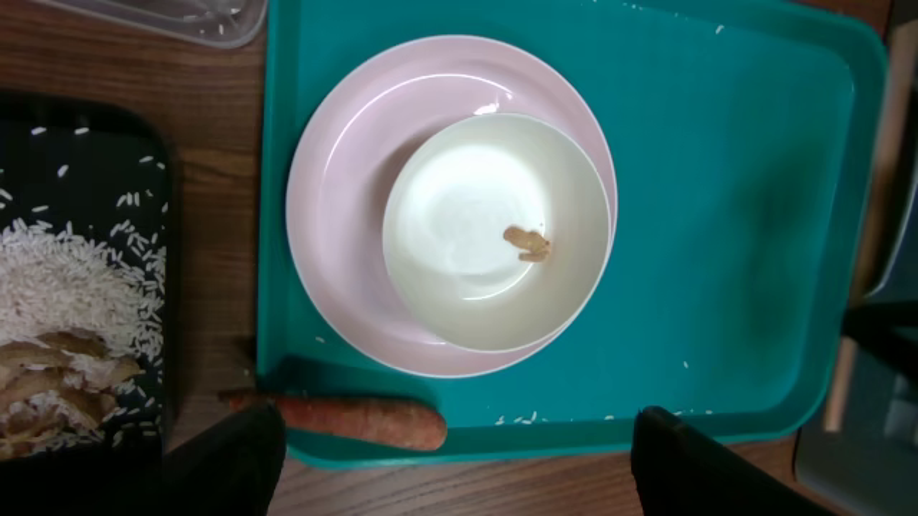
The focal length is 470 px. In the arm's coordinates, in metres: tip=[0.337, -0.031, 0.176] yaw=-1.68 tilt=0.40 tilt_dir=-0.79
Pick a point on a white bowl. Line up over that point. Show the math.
White bowl: at (498, 174)
Where the gripper would land: (377, 273)
Gap right in the picture ≈ 0.069 m
Gap up in the picture ≈ 0.057 m
Picture right, in the arm's axes = (cos(yaw), sin(yaw)) = (cos(-1.68), sin(-1.68)) = (-0.109, -0.994)
Picture up, in the arm's axes = (-sin(yaw), cos(yaw)) = (0.994, -0.109)
Move = gap right · picture right + gap up · picture up = 0.069 · (-0.109, -0.994) + 0.057 · (0.994, -0.109) = (0.049, -0.075) m
Target = tip + move = (0.337, -0.031) + (0.049, -0.075) = (0.386, -0.106) m
Distance to move = √(0.049² + (-0.075)²) = 0.090 m
Lined up before moving (within 0.02 m)? 0.090 ≥ 0.02, so no
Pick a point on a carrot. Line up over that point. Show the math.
Carrot: at (396, 423)
Where the gripper would land: (377, 273)
Gap right in the picture ≈ 0.008 m
Gap up in the picture ≈ -0.081 m
Picture right, in the arm's axes = (cos(yaw), sin(yaw)) = (cos(-1.68), sin(-1.68)) = (-0.109, -0.994)
Picture up, in the arm's axes = (-sin(yaw), cos(yaw)) = (0.994, -0.109)
Move = gap right · picture right + gap up · picture up = 0.008 · (-0.109, -0.994) + (-0.081) · (0.994, -0.109) = (-0.081, 0.001) m
Target = tip + move = (0.337, -0.031) + (-0.081, 0.001) = (0.256, -0.030) m
Distance to move = √((-0.081)² + 0.001²) = 0.081 m
Lined up before moving (within 0.02 m)? 0.081 ≥ 0.02, so no
